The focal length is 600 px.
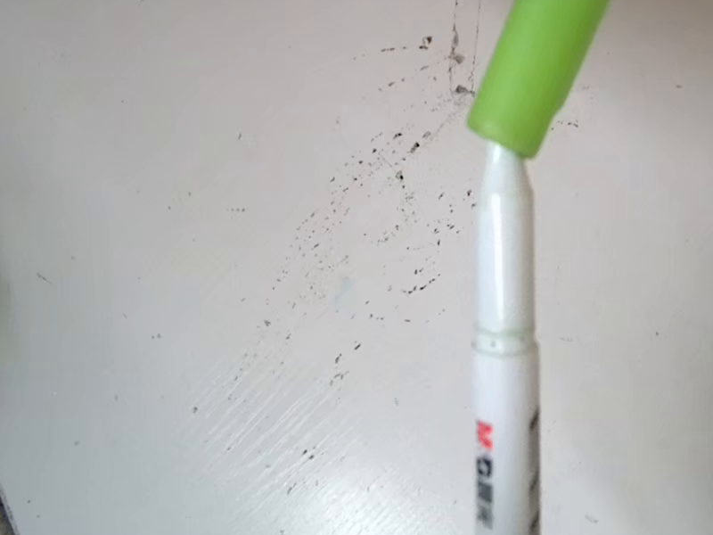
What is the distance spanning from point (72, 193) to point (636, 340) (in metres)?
0.28

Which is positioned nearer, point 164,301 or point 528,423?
point 528,423

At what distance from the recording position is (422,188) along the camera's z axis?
0.25m

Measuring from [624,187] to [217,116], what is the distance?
196 mm

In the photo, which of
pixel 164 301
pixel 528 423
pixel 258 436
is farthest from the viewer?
pixel 164 301

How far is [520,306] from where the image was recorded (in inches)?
3.42

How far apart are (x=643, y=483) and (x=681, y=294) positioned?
0.06 m

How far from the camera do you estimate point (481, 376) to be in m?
0.09

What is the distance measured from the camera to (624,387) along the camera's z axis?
19.5 cm

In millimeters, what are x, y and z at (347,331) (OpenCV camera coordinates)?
(-1, 24, 249)

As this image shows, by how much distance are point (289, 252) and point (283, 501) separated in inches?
3.69

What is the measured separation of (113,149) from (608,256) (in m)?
0.25

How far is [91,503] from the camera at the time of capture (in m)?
0.28

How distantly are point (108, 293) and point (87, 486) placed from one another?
0.08 meters

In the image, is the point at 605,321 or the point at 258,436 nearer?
the point at 605,321

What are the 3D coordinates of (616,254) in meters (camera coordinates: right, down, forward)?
(0.097, -0.005, 0.209)

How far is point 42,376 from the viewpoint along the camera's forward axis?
309 mm

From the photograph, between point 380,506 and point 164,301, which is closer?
point 380,506

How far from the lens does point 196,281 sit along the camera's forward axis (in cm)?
28.7

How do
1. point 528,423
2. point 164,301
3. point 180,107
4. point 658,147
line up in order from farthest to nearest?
point 180,107 → point 164,301 → point 658,147 → point 528,423

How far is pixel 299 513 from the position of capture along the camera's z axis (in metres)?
0.24

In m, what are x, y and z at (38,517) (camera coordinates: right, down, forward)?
(-0.126, 0.097, 0.288)

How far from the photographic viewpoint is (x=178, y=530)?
10.11 inches
